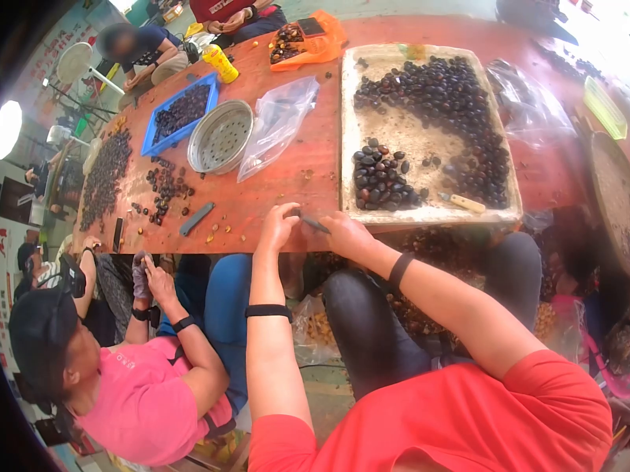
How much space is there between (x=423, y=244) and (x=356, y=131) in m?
0.513

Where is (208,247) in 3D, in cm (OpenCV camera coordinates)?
(-30.1, 3.2, 63.4)

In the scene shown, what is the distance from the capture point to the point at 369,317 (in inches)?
15.49

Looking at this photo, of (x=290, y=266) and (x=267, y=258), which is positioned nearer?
(x=267, y=258)

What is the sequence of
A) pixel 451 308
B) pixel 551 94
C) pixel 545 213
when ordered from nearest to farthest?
pixel 451 308, pixel 551 94, pixel 545 213

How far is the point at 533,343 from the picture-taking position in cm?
18.0

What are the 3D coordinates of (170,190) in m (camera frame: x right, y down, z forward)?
(-0.499, -0.152, 0.714)

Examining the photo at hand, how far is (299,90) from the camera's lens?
24.22 inches

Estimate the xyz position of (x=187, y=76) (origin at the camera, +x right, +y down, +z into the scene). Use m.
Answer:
(-0.654, -0.762, 0.872)

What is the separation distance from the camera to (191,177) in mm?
701

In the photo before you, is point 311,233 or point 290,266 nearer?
point 311,233

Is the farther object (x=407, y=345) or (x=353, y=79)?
(x=353, y=79)

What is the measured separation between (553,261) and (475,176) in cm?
74.1

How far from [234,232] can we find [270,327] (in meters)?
0.313

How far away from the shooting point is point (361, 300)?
1.328 ft

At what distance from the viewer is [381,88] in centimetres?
57.2

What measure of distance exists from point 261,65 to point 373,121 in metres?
0.522

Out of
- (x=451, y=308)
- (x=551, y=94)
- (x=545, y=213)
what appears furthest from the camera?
(x=545, y=213)

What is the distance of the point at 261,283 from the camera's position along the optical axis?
1.452 ft

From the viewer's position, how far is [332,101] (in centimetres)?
60.1

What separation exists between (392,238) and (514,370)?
76.2 centimetres

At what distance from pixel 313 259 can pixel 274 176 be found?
420 millimetres

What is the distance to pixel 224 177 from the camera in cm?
65.5
